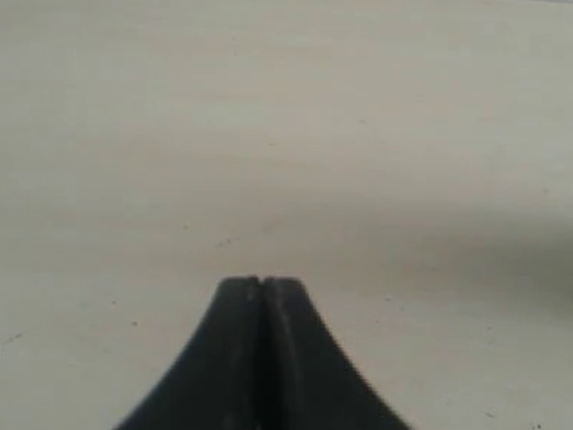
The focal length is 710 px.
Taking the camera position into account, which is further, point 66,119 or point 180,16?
point 180,16

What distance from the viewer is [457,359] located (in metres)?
0.340

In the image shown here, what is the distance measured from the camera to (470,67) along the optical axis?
1.814 feet

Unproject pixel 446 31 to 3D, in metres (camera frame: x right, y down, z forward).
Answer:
(0.135, -0.155, 0.598)

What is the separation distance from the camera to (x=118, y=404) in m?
0.305

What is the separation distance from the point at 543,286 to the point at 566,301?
0.041ft

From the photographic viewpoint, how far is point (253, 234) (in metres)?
0.388

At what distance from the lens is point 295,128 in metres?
0.468

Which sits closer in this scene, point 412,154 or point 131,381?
point 131,381

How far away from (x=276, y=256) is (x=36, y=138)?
172 mm

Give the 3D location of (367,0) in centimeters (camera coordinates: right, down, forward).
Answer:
(7.3, -19.2, 63.1)

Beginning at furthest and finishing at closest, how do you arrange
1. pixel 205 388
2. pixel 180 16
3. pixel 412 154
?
pixel 180 16 > pixel 412 154 > pixel 205 388

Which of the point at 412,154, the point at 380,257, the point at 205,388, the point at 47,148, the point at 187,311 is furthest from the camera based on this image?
the point at 412,154

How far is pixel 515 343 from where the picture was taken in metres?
0.351

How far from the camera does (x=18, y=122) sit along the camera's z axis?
1.454ft

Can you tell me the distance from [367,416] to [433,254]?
318 mm

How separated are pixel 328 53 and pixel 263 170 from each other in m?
0.162

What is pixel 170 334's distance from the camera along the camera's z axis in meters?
0.334

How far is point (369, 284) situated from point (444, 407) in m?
0.072

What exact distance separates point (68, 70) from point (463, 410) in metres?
0.343

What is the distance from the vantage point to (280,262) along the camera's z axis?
14.74 inches

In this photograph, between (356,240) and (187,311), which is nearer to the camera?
(187,311)

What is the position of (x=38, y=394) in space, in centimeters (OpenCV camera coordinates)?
(-10.3, 7.4, 30.5)
